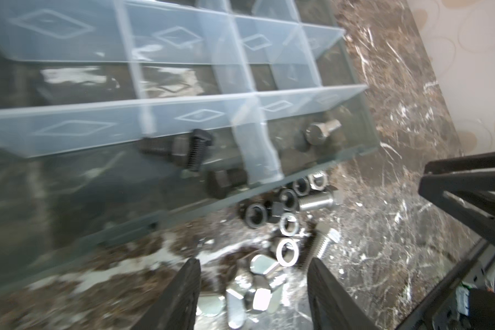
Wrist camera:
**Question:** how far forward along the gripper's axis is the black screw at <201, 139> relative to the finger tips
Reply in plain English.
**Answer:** Roughly 85 mm.

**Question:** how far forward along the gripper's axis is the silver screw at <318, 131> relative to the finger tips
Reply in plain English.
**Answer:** Roughly 139 mm.

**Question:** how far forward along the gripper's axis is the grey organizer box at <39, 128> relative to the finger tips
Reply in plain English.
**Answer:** Roughly 30 mm.

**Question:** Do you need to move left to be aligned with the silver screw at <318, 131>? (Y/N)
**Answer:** N

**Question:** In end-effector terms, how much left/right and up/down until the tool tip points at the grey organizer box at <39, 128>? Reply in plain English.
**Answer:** 106 mm left and 61 mm up, roughly.

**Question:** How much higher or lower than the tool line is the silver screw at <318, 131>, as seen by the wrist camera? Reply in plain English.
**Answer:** I'd say 26 mm up.

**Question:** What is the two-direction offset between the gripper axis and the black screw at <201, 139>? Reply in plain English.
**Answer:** You'd move 41 mm left and 36 mm up.

